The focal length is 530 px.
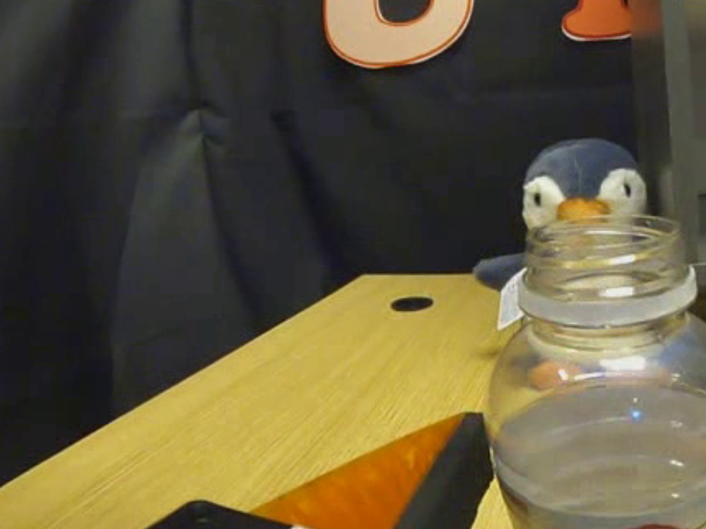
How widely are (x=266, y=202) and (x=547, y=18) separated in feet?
2.014

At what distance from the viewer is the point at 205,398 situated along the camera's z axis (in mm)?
500

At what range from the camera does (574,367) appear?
0.107 metres

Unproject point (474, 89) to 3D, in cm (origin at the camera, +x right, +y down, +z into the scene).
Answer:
(17.2, -30.0, 73.8)

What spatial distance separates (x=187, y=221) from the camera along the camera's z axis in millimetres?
917

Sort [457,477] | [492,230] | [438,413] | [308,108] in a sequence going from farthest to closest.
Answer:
[308,108]
[492,230]
[438,413]
[457,477]

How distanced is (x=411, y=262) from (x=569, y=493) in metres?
0.794

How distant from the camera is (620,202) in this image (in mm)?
340

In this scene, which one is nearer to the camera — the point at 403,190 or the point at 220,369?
the point at 220,369

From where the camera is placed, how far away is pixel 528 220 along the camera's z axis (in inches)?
15.41

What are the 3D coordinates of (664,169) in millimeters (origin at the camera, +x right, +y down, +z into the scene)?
(193, -67, 280)

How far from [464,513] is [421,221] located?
0.758 meters

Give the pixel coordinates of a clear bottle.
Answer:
(616, 454)

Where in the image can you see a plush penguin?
(579, 185)

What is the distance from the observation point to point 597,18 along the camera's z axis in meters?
0.605

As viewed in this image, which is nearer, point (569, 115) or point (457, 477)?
point (457, 477)

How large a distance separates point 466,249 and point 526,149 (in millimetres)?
212

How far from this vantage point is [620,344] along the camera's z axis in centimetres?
10.1

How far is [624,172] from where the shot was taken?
339 millimetres
